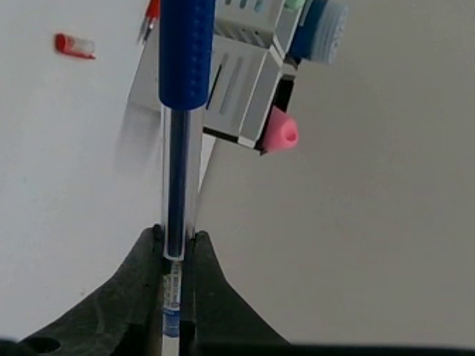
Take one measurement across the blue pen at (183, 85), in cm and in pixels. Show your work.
Physical size ≈ 1.0 cm
Endpoints: (158, 85), (208, 85)
Size in the image = 208 - 158 = 50 px
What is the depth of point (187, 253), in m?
0.124
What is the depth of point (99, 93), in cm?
43.8
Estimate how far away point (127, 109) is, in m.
0.497
